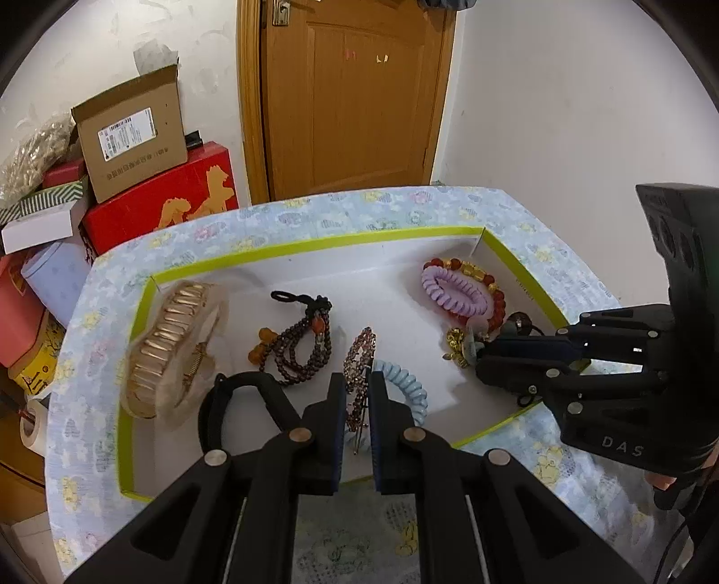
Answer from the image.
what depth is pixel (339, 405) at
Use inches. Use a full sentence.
Relative to the camera, pixel (339, 405) sits at a depth of 3.8 inches.

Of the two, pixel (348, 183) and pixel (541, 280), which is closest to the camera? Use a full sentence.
Of pixel (348, 183) and pixel (541, 280), nearest the camera position is pixel (541, 280).

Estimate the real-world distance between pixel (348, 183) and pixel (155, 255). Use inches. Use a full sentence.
A straight line from pixel (348, 183) to pixel (155, 255) would be 35.6 inches long.

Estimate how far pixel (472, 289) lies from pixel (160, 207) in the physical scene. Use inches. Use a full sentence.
Pixel (472, 289) lies at a distance from pixel (160, 207) of about 25.8 inches.

